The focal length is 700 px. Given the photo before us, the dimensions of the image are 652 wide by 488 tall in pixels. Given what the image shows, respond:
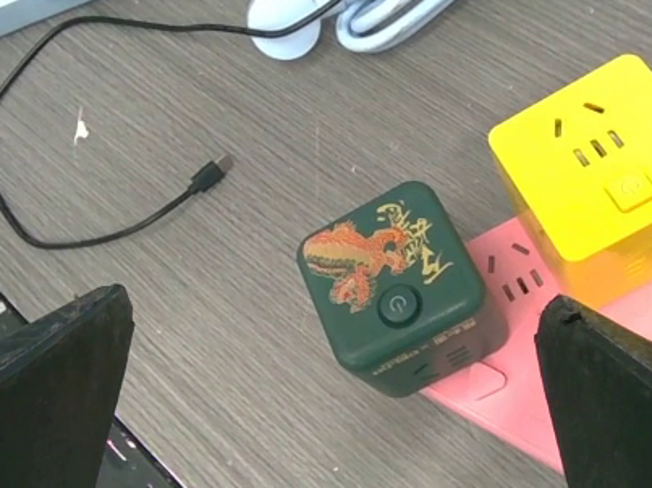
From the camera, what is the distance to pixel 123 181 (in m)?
0.389

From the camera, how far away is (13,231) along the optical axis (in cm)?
40.4

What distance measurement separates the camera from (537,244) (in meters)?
0.268

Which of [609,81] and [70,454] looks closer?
[70,454]

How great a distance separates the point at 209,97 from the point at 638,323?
9.63 inches

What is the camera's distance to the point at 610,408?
10.9cm

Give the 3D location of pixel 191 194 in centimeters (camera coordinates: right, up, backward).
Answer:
(-7.1, 2.6, -37.3)

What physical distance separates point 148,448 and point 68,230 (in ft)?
0.423

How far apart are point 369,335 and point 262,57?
0.200m

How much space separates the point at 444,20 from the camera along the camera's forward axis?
350 mm

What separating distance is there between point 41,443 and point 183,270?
25.9cm

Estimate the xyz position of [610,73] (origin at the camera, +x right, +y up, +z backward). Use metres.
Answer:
(0.098, 0.059, -0.236)

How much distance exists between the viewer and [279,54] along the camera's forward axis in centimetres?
34.8

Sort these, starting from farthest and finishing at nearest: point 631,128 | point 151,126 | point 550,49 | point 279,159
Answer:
1. point 151,126
2. point 279,159
3. point 550,49
4. point 631,128

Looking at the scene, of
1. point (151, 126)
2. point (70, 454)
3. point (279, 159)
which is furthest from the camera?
point (151, 126)

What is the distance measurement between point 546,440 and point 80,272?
25.6 cm

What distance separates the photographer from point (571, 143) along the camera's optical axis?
0.232 metres

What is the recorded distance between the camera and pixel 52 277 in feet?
1.280

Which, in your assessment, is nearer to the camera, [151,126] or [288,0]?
[288,0]

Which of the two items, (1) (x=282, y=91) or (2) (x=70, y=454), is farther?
(1) (x=282, y=91)

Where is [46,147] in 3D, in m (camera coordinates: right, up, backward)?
(-0.163, 0.056, -0.409)

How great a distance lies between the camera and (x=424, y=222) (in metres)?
0.243

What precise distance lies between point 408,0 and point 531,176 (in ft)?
0.431
